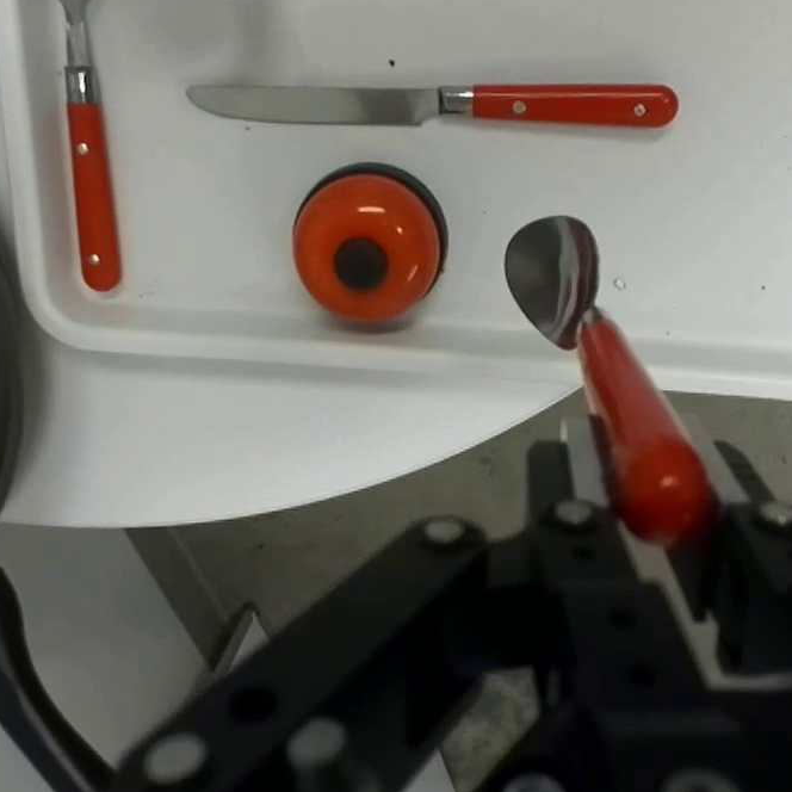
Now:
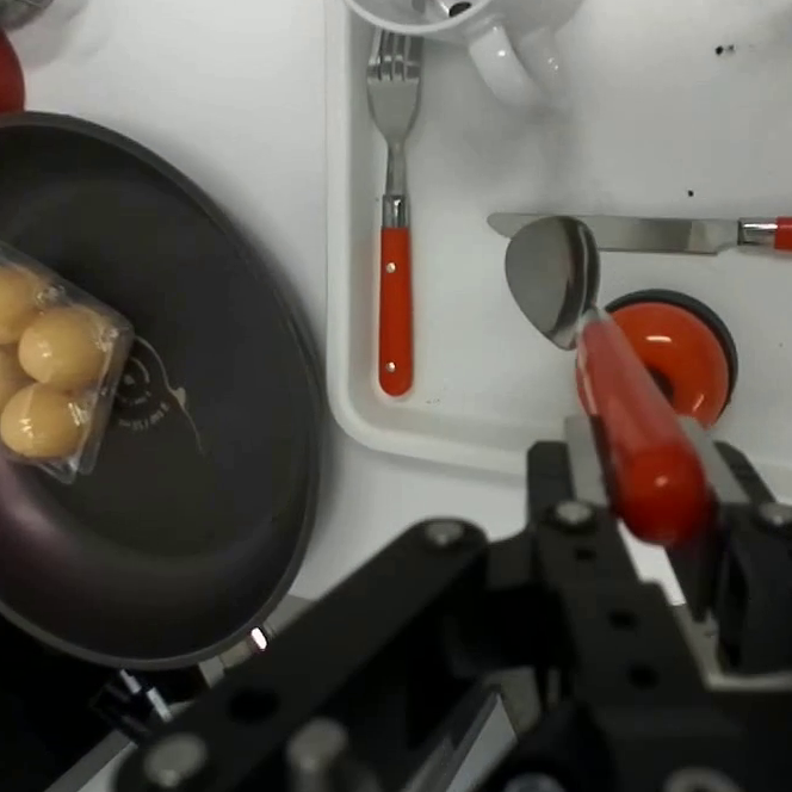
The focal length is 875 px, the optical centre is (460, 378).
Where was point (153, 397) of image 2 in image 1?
out of view
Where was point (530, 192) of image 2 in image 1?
[230, 63]
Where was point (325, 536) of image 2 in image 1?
[37, 454]
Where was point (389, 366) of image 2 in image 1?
[92, 259]
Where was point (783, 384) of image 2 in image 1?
[490, 249]
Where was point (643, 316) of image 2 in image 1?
[356, 188]
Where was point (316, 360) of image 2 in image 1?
[6, 259]
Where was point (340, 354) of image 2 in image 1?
[33, 247]
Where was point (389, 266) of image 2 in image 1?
[81, 147]
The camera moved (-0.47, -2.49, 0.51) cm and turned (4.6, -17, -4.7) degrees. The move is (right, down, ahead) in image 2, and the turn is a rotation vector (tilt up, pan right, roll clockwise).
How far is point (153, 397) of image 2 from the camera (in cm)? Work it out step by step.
Same point in image 1: out of view, so can't triangulate
Depth by eye ≈ 52.7 cm
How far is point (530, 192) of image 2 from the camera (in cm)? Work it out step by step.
Same point in image 1: (230, 63)
Lens distortion: small
Without the rotation = (230, 63) rotated by (-4.6, 17, 4.7) degrees = (519, 142)
Disparity in y = 142 - 192 = -50 px
Pixels from centre = 142 - 378 = -236 px
Depth = (focal length · move down - pixels from centre · move ahead) / disparity = (875 · (-2.49) - (-236) · 0.51) / (-50) = (-2178.75 - (-120.36)) / (-50) = -2058.39 / (-50) = 41.2 cm
